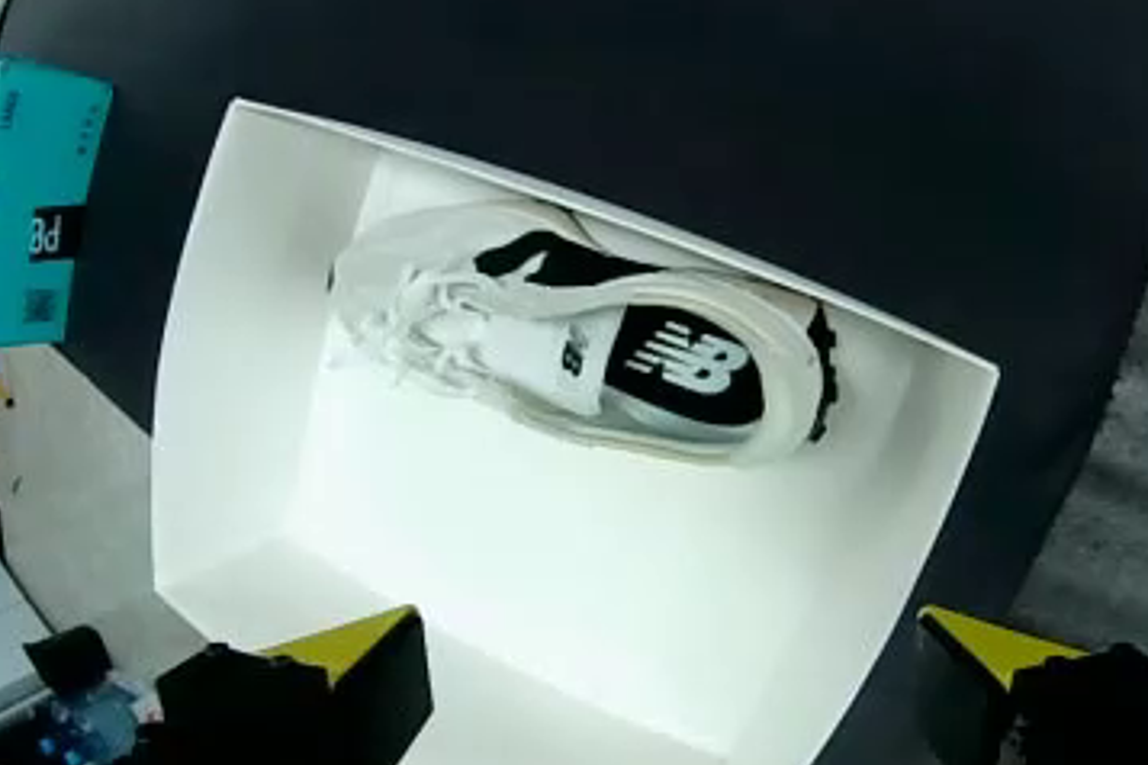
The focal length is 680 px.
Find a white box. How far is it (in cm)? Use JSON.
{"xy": [654, 628], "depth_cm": 40.1}
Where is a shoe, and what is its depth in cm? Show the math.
Location: (490, 300)
Opposite edges: (550, 428), (611, 255)
Span in the image = sqrt((611 - 550)^2 + (428 - 255)^2) = 183 px
Physical span: about 8.7 cm
Distance = focal length * physical span / span in the image = 680 * 8.7 / 183 = 32.3 cm
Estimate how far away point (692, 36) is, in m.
0.367
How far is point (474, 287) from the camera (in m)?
0.321
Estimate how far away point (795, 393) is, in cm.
27.7
